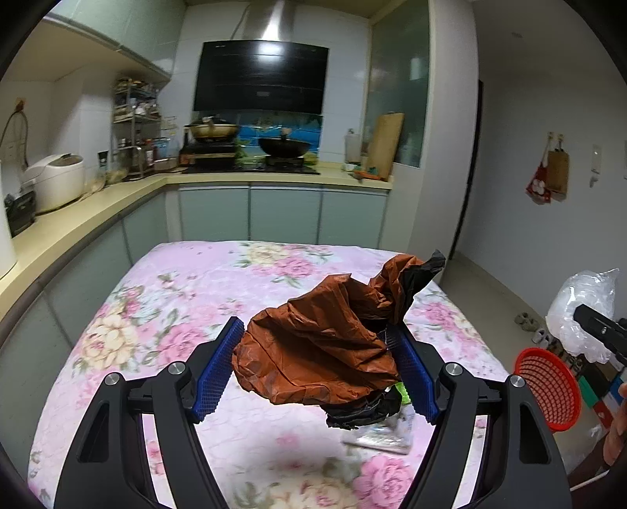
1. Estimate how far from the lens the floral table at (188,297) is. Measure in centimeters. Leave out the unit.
35.8
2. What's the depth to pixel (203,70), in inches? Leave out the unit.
41.5
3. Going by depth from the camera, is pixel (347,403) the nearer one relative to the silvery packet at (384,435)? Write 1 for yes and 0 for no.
1
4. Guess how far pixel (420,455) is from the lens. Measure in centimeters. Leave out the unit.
16.8
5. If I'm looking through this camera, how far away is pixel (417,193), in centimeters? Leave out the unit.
102.4
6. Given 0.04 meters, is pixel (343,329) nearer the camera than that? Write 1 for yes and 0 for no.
0
